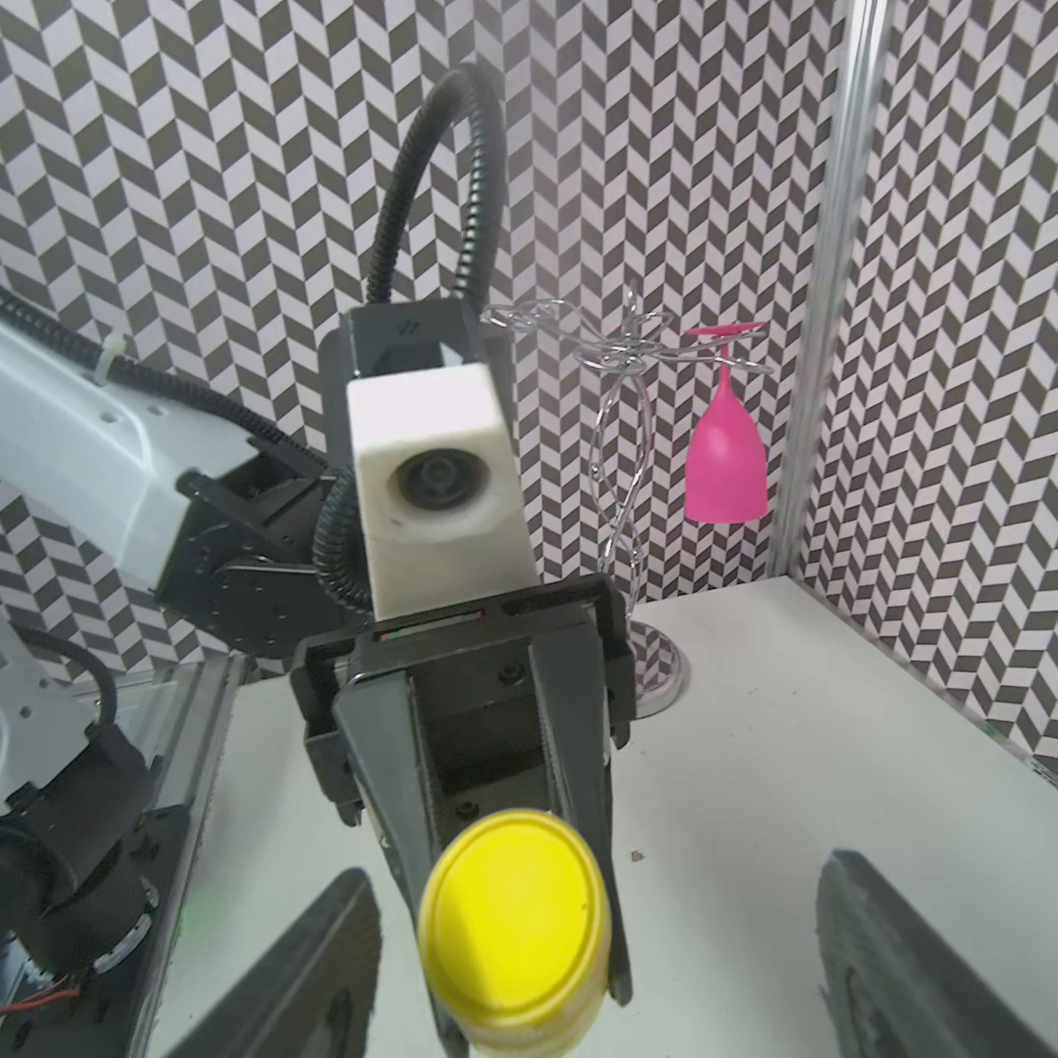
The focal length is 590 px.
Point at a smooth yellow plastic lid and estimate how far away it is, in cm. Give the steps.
Location: (515, 912)
Edges: (420, 919), (608, 919)
Apparent size = 608 - 420 = 188 px
True size ≈ 3.3 cm
Distance from the camera = focal length * true size / apparent size = 590 * 3.3 / 188 = 10.4 cm
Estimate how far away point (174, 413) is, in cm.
24.1
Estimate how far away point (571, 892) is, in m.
0.105
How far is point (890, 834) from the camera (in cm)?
50.1
